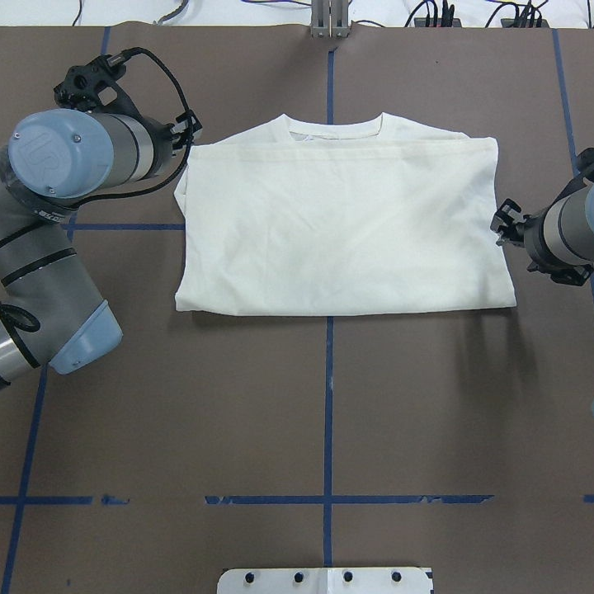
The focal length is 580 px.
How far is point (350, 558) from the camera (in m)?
0.734
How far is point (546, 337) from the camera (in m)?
0.845
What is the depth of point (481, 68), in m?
1.019
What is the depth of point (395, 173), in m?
0.931
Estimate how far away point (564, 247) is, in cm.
58.5
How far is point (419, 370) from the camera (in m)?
0.822
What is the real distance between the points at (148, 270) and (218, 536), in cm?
39.4
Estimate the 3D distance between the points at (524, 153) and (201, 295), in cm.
56.7
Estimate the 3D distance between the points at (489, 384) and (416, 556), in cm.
25.1
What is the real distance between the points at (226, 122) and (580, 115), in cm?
60.0
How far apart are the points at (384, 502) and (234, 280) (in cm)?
36.8
